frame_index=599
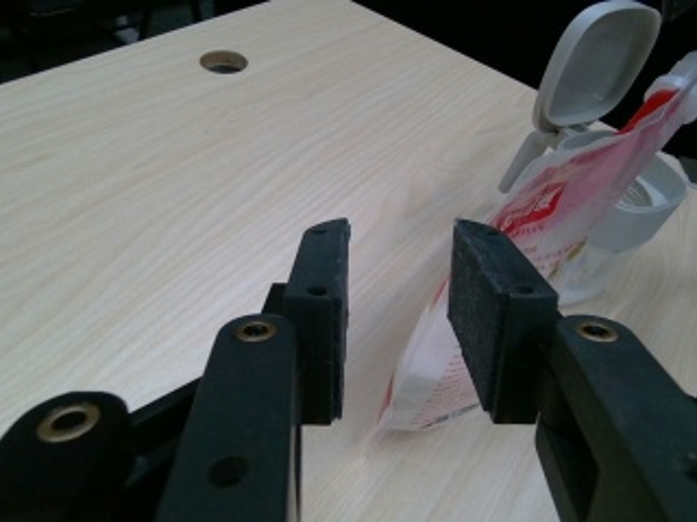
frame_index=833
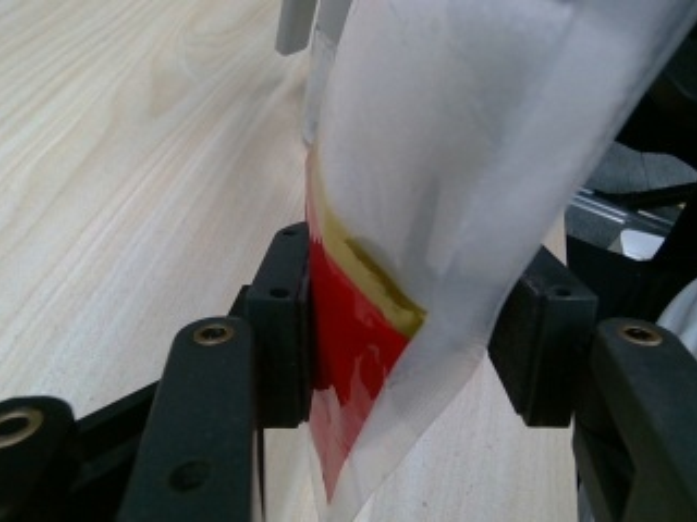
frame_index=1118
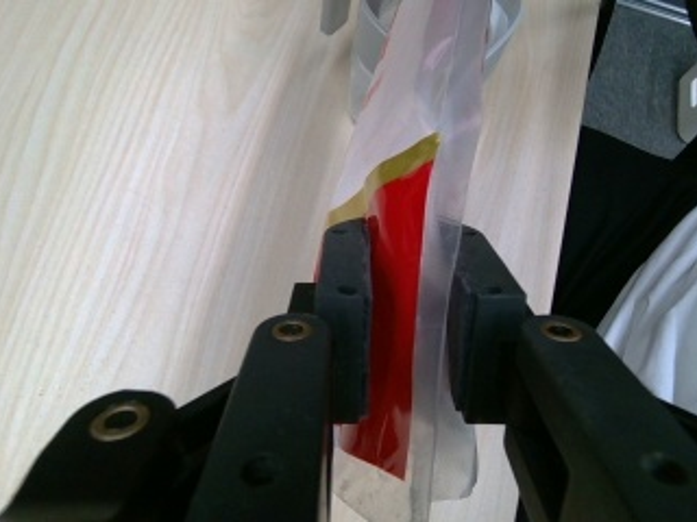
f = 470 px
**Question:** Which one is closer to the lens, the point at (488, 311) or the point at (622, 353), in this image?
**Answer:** Pretty sure it's the point at (488, 311).

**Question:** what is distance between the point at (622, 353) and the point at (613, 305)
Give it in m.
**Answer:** Straight line: 0.044 m.

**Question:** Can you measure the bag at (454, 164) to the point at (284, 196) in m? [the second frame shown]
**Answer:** They're about 0.191 m apart.

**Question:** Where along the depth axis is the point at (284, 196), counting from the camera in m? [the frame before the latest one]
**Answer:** 0.245 m.

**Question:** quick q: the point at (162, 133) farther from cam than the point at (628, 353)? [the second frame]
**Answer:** Yes.

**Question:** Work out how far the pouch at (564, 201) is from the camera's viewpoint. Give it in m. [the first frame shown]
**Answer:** Its depth is about 0.144 m.

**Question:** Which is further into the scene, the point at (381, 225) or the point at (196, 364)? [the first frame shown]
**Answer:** I think the point at (381, 225).

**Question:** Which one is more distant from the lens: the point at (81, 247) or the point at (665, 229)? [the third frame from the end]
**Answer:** The point at (665, 229), I'd say.

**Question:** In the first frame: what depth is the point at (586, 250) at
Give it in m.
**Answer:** Its depth is about 0.301 m.

